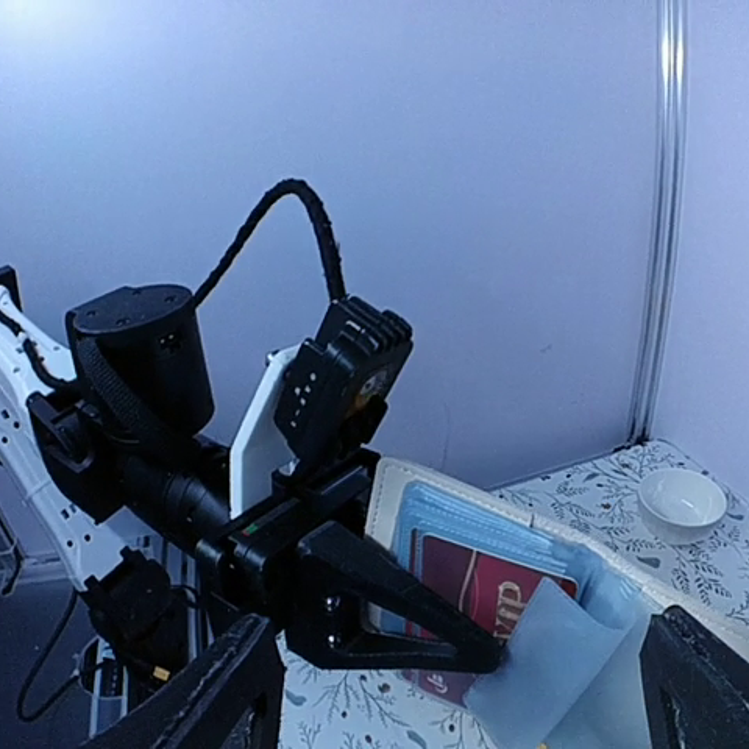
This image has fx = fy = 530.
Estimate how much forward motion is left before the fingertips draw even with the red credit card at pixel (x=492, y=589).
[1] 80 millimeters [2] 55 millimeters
2
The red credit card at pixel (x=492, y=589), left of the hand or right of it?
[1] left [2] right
2
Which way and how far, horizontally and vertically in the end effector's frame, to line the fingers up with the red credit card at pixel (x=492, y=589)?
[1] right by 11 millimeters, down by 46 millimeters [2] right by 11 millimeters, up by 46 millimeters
1
